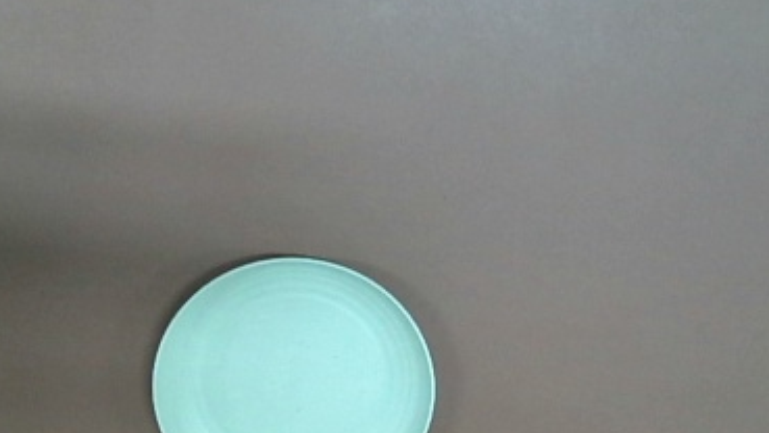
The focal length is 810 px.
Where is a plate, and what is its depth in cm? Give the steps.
Pixel: (294, 379)
Edge pixels: (153, 388), (434, 388)
Span in pixels = 434 - 153 = 281 px
Real span ≈ 22.3 cm
Depth = focal length * real span / span in pixels = 810 * 22.3 / 281 = 64.3 cm
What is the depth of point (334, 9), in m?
0.589
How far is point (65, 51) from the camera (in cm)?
59.6
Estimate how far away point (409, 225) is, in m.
0.630
